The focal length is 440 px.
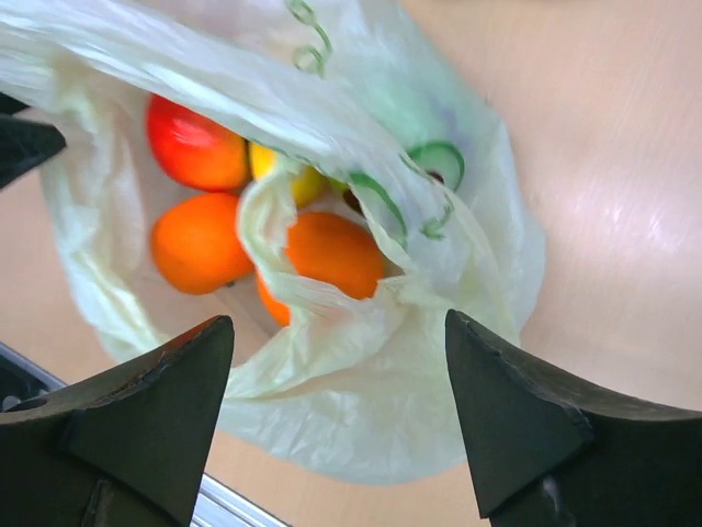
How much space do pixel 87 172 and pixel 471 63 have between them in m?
0.239

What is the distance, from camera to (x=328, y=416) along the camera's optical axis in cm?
22.2

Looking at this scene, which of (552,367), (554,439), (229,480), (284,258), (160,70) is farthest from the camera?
(229,480)

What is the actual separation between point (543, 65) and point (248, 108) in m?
0.177

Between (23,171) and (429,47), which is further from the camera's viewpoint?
(429,47)

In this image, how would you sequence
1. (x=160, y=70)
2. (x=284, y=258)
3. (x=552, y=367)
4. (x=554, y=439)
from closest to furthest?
(x=554, y=439) → (x=552, y=367) → (x=160, y=70) → (x=284, y=258)

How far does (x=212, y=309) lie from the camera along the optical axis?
313mm

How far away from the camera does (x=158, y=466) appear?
0.092 metres

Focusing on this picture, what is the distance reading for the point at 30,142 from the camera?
0.666 ft

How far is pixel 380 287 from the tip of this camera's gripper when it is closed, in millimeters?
73

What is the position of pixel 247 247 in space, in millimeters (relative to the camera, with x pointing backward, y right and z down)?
(-207, -50, -9)

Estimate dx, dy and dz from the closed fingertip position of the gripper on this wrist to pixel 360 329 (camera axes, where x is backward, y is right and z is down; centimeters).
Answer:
(-7.5, 0.9, 1.3)

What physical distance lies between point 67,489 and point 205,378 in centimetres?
5.6

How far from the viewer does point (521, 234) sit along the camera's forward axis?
259mm

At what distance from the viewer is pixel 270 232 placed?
0.212 meters

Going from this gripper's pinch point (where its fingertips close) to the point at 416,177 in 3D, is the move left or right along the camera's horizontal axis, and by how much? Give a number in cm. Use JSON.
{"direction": "right", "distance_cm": 3.2}

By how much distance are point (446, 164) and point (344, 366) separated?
0.443ft

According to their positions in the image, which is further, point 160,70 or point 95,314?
point 95,314

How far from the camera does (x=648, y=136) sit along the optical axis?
0.762ft

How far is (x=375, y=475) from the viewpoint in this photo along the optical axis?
0.692ft

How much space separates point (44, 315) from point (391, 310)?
36.4cm

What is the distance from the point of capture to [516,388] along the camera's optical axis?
8.5cm

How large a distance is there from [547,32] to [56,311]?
45.5cm

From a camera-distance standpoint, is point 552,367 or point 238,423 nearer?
point 552,367

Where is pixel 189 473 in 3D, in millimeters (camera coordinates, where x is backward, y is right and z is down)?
(-109, -41, 52)

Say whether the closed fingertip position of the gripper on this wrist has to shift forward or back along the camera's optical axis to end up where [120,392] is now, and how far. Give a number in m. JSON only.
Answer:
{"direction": "back", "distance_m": 0.068}

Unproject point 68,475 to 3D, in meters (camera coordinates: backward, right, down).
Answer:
(-0.064, -0.042, 0.031)
